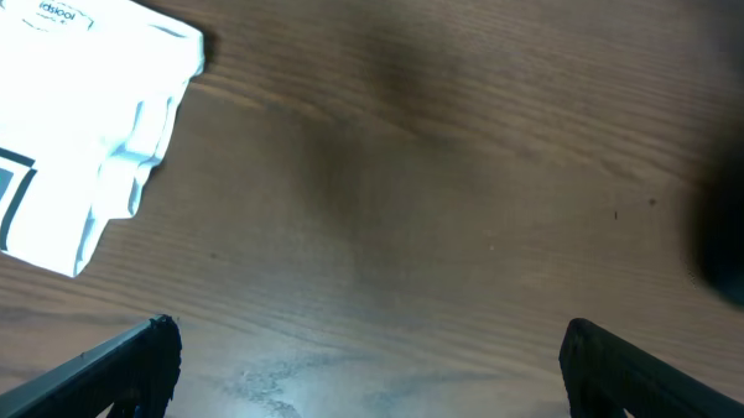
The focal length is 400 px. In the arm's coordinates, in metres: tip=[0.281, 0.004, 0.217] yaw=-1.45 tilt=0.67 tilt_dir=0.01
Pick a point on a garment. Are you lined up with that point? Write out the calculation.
Garment: at (83, 63)
Where the gripper would land if lowered vertically: (337, 297)
Error right in the image: about -0.195 m
Error up in the image: about 0.169 m
Image right, in the arm's axes = (cos(yaw), sin(yaw)) = (cos(-1.45), sin(-1.45)) = (0.121, -0.993)
Image up, in the arm's axes = (-sin(yaw), cos(yaw)) = (0.993, 0.121)
Move = error right * image right + error up * image up = -0.195 * (0.121, -0.993) + 0.169 * (0.993, 0.121) = (0.144, 0.214) m
Target = tip + move = (0.281, 0.004) + (0.144, 0.214) = (0.425, 0.218) m
Length of the move = sqrt(0.144^2 + 0.214^2) = 0.258 m
Lined up (within 0.02 m)? 0.258 >= 0.02, so no
